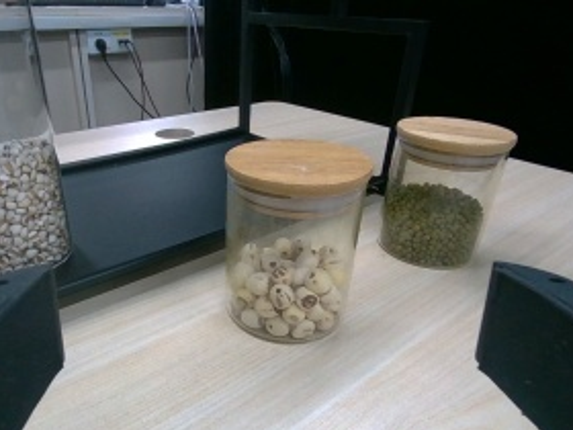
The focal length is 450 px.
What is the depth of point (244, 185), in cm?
19.4
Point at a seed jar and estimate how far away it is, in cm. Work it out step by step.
Position in the image: (297, 240)
Edges: (228, 241), (357, 241)
Size in pixels = 357 - 228 = 129 px
Real size ≈ 6.2 cm
Depth = focal length * real size / size in pixels = 450 * 6.2 / 129 = 21.6 cm
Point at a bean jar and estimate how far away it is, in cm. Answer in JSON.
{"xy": [445, 193], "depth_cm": 27.4}
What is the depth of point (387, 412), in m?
0.19
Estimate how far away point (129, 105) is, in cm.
219.3
